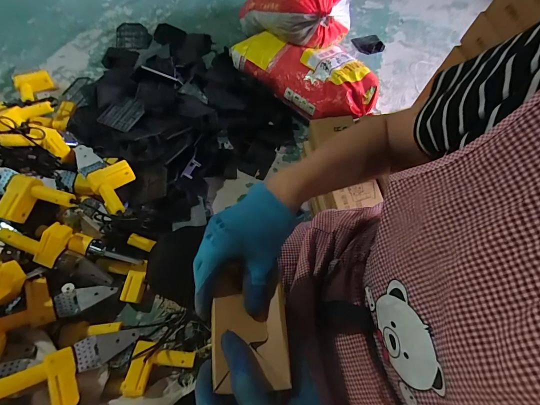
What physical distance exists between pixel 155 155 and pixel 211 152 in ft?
0.605

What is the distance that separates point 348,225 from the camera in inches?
18.78

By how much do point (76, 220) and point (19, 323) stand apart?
0.270 meters

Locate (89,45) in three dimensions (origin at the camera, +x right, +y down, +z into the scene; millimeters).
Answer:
(-793, -688, 1243)

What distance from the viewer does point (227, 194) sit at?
95.0cm

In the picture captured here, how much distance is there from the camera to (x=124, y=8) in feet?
4.479

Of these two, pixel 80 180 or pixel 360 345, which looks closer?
pixel 360 345

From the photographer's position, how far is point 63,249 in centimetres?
72.2

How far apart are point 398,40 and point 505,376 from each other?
1.500 metres

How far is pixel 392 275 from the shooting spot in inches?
11.34

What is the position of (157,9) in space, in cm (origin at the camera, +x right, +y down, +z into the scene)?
(-53.6, -92.0, 135.2)

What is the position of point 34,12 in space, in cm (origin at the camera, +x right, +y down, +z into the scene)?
(-111.7, -90.1, 134.2)

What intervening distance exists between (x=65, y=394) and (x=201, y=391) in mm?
529

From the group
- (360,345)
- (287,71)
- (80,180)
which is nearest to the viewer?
(360,345)

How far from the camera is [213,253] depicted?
0.280 m

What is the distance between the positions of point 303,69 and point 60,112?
0.869 meters

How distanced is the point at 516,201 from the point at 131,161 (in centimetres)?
88.1

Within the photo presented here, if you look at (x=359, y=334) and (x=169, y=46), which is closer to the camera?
(x=359, y=334)

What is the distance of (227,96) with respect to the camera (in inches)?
39.93

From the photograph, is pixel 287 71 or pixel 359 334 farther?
pixel 287 71

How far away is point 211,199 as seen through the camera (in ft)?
3.088

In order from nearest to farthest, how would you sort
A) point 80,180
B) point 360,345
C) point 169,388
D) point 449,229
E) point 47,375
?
1. point 449,229
2. point 360,345
3. point 47,375
4. point 169,388
5. point 80,180

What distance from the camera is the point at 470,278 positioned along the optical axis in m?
0.215
